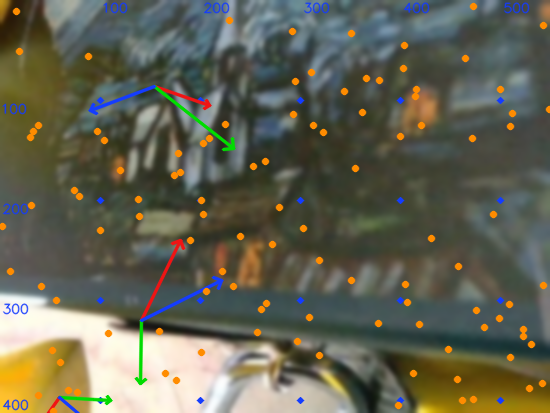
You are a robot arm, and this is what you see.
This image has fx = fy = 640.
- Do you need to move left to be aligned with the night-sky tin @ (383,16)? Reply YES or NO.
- NO
